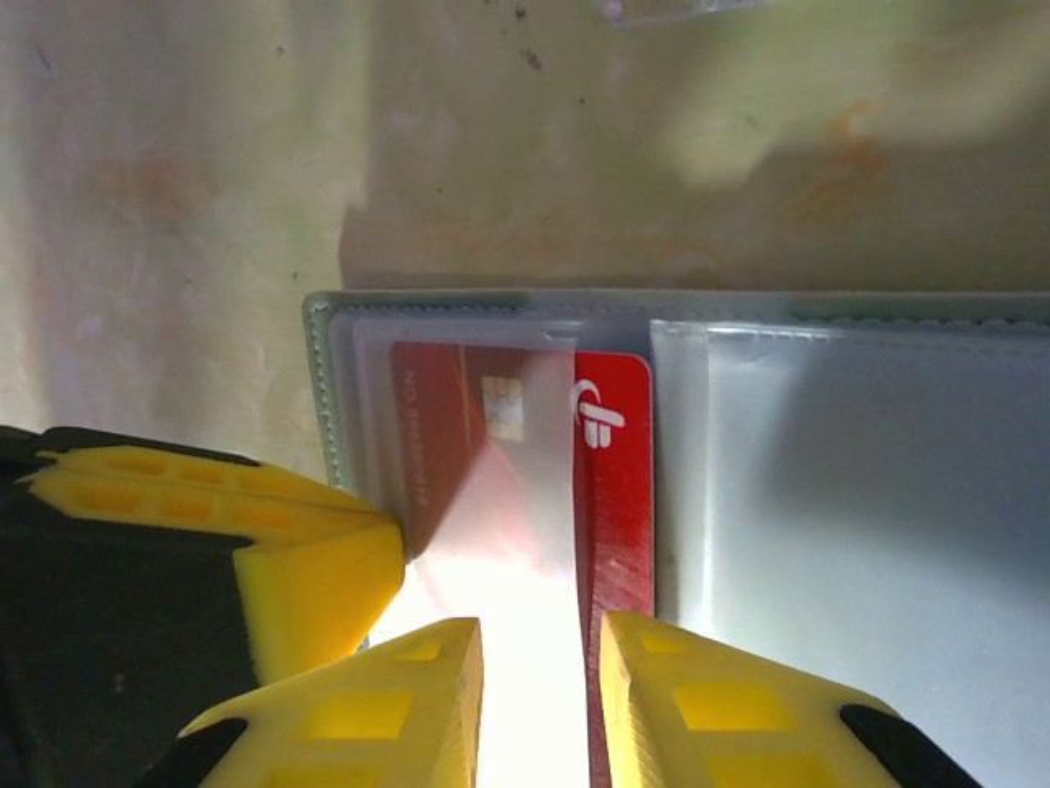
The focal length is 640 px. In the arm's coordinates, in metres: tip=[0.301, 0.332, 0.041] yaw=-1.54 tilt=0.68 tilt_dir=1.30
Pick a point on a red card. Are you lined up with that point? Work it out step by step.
Red card: pixel (611, 476)
Where the gripper would land if lowered vertically: (606, 591)
Offset right in the image ≈ 0.001 m
Offset up in the image ≈ 0.021 m
Image right, in the arm's axes = (cos(yaw), sin(yaw)) = (cos(-1.54), sin(-1.54)) = (0.031, -1.000)
Image up, in the arm's axes = (-sin(yaw), cos(yaw)) = (1.000, 0.031)
Move = offset right * image right + offset up * image up = 0.001 * (0.031, -1.000) + 0.021 * (1.000, 0.031) = (0.021, 0.000) m
Goal = tip + move = (0.301, 0.332) + (0.021, 0.000) = (0.322, 0.332) m
Length of the move = sqrt(0.021^2 + 0.000^2) = 0.021 m
Lined up (within 0.02 m)? 0.021 >= 0.02, so no
